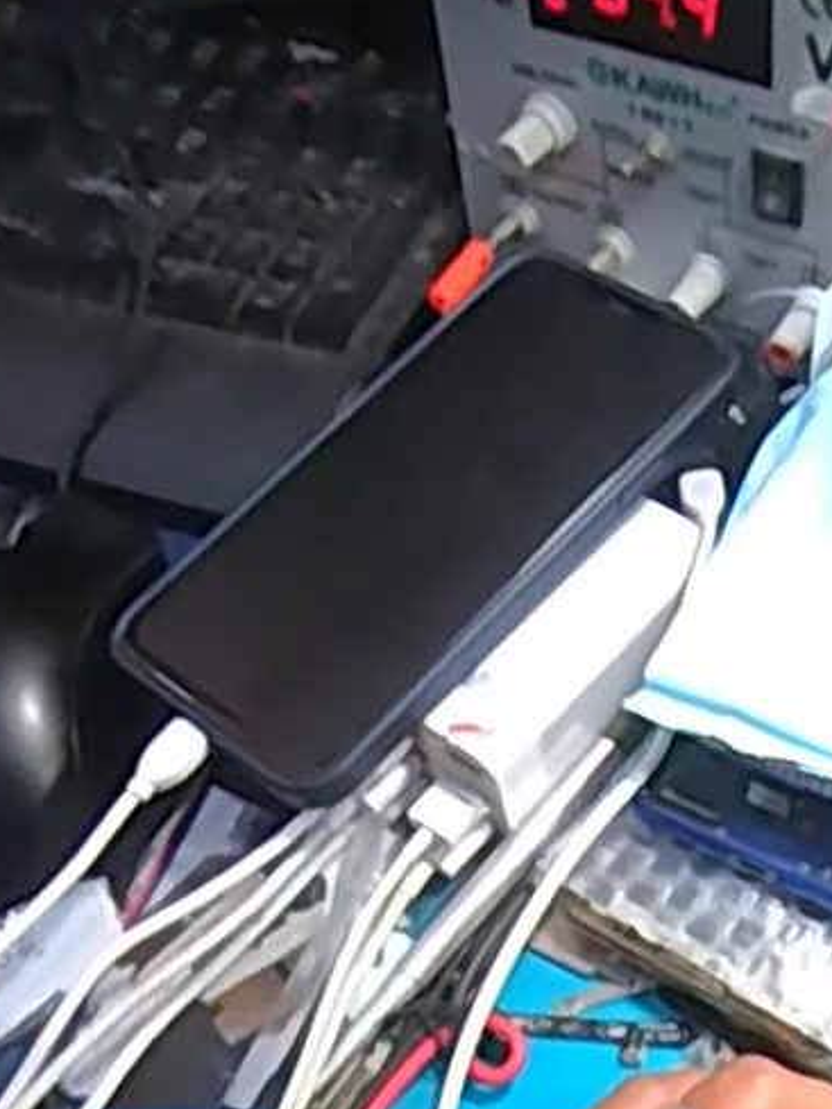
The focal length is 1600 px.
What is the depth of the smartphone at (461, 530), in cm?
39.4
